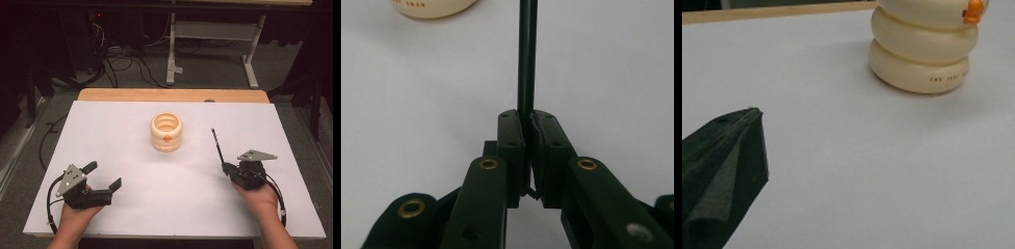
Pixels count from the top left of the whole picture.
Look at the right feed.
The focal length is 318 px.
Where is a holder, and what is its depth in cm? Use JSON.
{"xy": [926, 29], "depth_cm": 26.5}
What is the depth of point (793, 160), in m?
0.212
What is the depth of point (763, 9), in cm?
48.6
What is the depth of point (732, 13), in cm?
46.4
